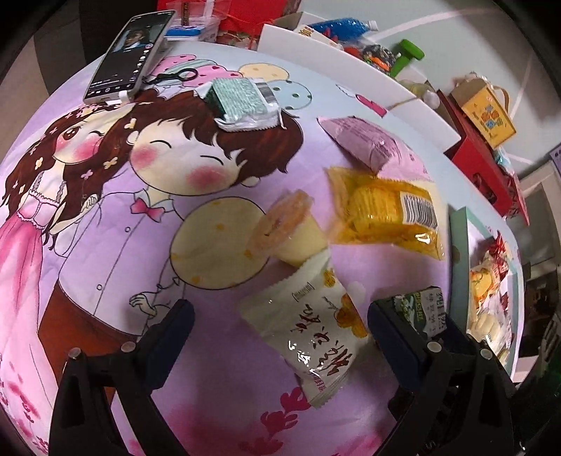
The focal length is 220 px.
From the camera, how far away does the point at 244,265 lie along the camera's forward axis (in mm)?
131

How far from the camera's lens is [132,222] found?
0.383 feet

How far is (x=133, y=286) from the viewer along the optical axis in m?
0.108

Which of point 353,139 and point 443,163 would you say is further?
point 443,163

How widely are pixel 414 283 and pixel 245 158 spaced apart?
0.597 feet

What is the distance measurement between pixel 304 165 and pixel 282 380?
0.160 meters

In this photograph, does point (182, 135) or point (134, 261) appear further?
point (182, 135)

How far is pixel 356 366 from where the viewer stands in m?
0.131

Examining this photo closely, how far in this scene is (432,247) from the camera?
147 millimetres

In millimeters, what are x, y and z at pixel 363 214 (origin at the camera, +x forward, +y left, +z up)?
(134, -55, 18)

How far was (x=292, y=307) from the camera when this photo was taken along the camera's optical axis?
0.117 meters

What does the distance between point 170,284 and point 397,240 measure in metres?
0.167

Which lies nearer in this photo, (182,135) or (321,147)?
(182,135)

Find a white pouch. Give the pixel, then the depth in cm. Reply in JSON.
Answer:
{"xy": [311, 326], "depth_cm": 11.5}

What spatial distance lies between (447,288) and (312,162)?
19.7 cm

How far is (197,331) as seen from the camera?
11.2 centimetres

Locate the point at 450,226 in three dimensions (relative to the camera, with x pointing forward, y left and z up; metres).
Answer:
(0.216, -0.222, 0.020)

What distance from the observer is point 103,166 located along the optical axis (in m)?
0.117
